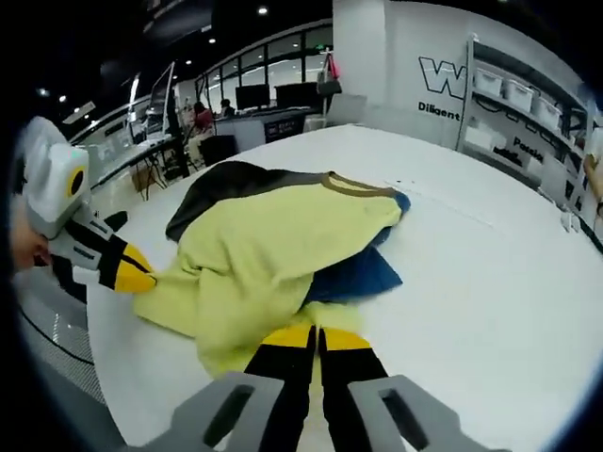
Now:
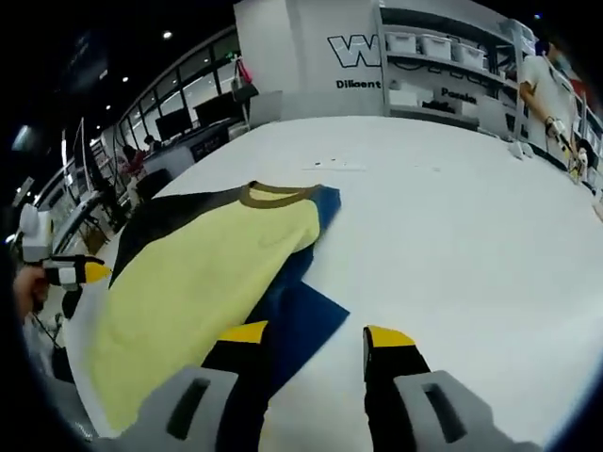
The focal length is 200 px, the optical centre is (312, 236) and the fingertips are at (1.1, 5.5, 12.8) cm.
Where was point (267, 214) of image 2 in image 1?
[346, 200]
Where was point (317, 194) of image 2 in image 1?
[393, 195]
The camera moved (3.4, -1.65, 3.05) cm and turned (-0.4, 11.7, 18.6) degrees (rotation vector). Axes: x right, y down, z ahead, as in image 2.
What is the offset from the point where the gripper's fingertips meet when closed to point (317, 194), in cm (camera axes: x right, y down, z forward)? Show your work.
Same point in image 1: (393, 195)
Lens distortion: too large to triangulate
Estimated depth ≈ 26.3 cm
Right of the camera = (x − centre x) × depth ÷ focal length = (317 − 312) × 26.3 ÷ 200 = 0.7 cm
Down from the camera = (y − centre y) × depth ÷ focal length = (194 − 236) × 26.3 ÷ 200 = -5.5 cm
From the fingertips = (right, down, depth) − fingertips = (0.7, -5.5, 26.3) − (1.1, 5.5, 12.8) = (-0.4, -11.0, 13.5) cm
Between the fingers? no
